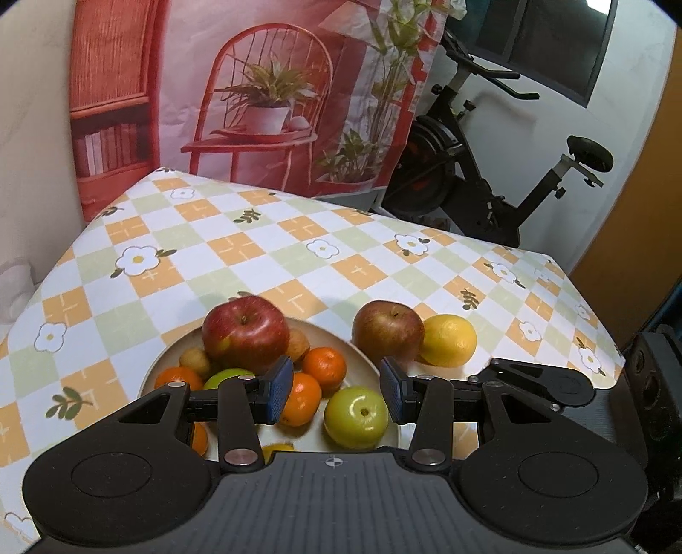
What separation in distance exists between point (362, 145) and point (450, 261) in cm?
81.3

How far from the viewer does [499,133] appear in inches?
49.58

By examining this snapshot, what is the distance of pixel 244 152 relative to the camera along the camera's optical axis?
81.5cm

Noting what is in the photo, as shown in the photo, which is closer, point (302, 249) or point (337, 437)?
point (337, 437)

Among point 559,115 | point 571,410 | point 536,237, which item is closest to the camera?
point 571,410

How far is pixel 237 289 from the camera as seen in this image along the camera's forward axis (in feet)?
1.072

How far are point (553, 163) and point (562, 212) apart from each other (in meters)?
0.230

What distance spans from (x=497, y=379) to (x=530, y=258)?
520mm

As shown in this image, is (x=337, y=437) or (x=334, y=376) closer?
(x=337, y=437)

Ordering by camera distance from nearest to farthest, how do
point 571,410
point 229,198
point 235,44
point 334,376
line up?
point 571,410 → point 334,376 → point 229,198 → point 235,44

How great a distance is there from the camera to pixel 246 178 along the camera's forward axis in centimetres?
87.6

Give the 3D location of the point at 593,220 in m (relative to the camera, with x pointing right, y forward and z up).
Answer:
(1.166, 1.061, 0.302)

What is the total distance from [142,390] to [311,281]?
0.223 meters

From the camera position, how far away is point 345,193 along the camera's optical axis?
1237 millimetres

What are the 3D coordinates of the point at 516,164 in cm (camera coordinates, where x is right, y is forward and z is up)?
(86.2, 125.1, 58.3)

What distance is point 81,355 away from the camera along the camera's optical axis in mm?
214

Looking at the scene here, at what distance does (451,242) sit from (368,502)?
540mm

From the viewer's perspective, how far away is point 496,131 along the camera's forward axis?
1.267 m

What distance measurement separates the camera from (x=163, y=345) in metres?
0.252

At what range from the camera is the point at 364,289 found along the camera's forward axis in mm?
379

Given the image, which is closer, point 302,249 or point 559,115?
point 302,249

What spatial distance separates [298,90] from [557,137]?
3.755 feet

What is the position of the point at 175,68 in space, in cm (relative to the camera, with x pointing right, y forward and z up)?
(-35.1, 51.5, 48.5)
